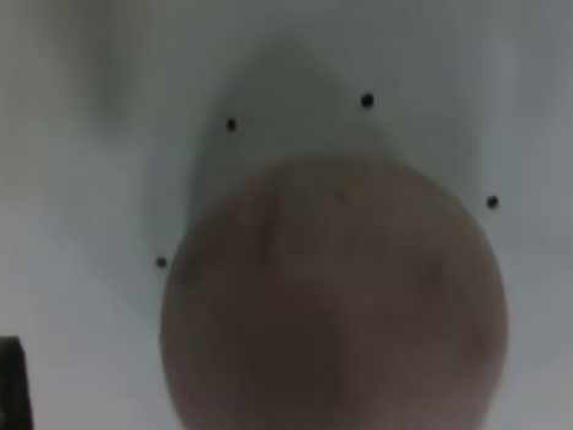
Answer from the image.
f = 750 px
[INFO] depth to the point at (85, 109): 188 millimetres
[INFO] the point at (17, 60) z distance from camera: 185 millimetres
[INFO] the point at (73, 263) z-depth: 202 millimetres
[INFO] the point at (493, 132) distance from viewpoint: 186 millimetres
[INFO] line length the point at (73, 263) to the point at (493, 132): 114 millimetres
